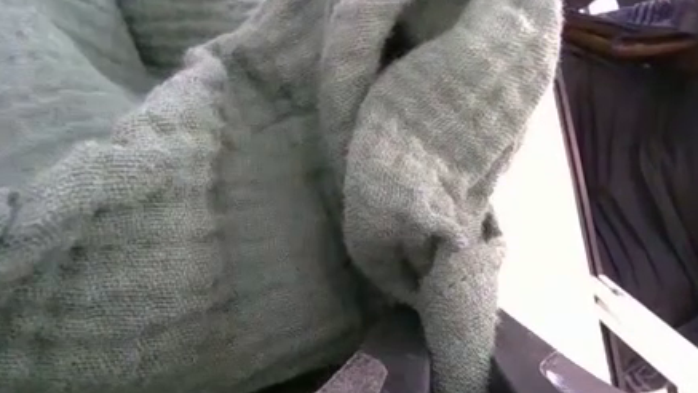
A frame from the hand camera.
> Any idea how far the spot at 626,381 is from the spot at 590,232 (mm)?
103
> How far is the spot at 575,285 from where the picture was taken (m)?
0.325
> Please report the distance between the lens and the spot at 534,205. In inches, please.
12.7
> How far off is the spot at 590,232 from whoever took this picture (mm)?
357
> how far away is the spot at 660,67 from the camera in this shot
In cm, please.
72.4
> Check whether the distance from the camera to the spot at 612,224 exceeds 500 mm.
Yes.
